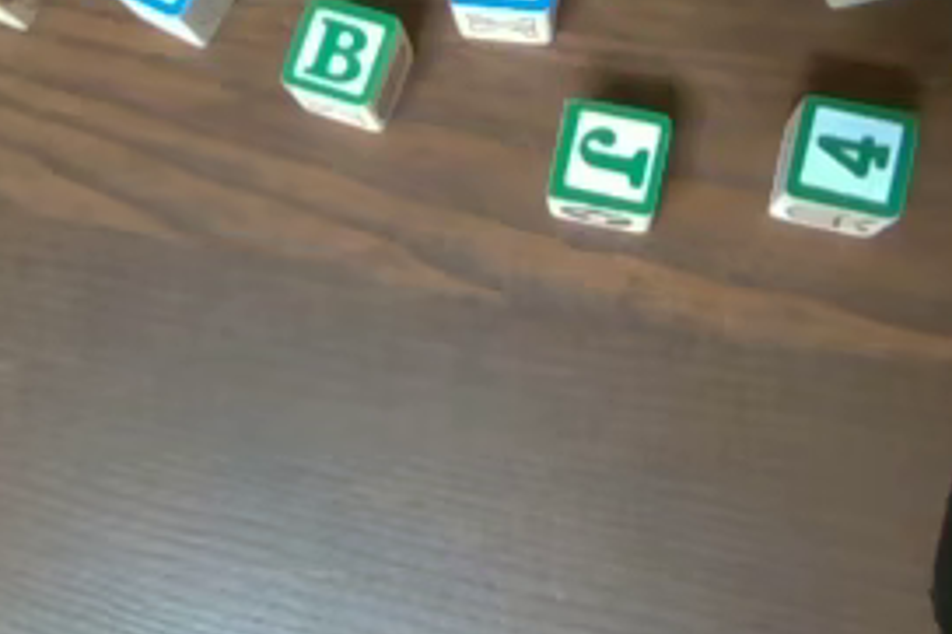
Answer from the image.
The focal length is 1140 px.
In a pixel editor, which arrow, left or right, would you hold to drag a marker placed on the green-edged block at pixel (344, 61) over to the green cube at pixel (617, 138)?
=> Right.
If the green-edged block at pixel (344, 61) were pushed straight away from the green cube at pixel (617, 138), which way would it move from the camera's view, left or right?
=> Left.
